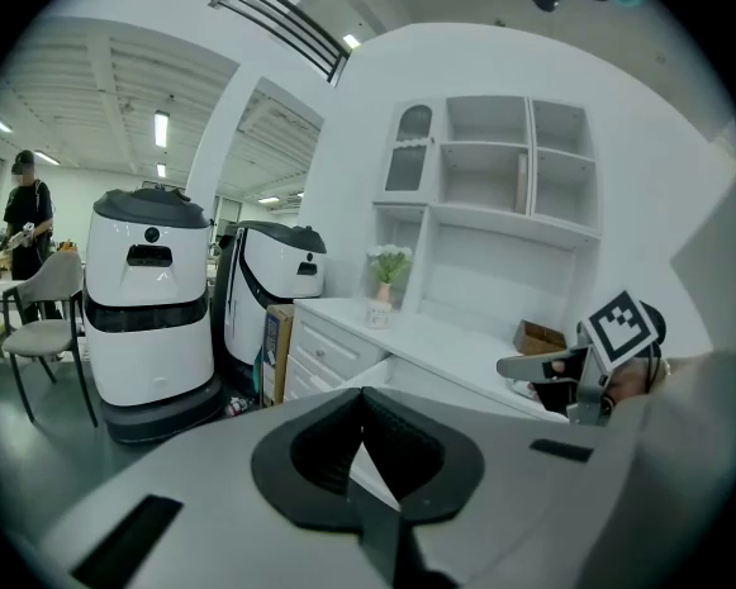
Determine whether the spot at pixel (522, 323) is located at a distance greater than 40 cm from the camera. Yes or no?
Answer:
yes
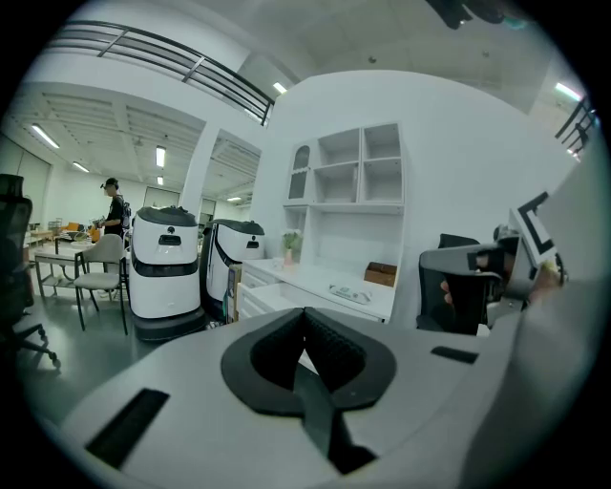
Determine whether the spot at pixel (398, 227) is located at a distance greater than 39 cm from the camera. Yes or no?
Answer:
yes
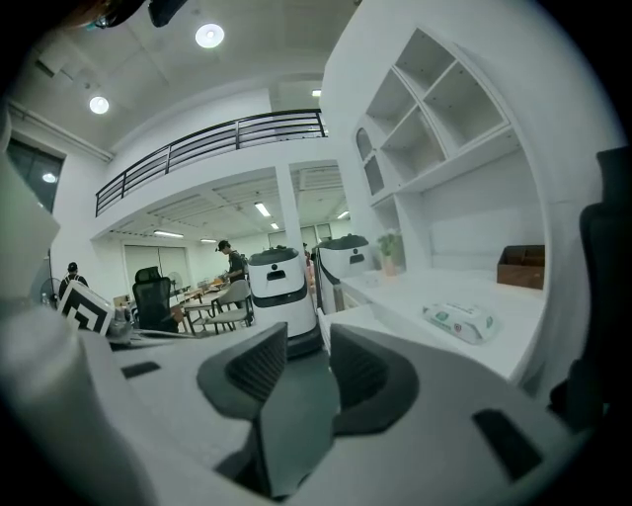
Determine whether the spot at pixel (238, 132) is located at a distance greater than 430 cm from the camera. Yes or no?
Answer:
no
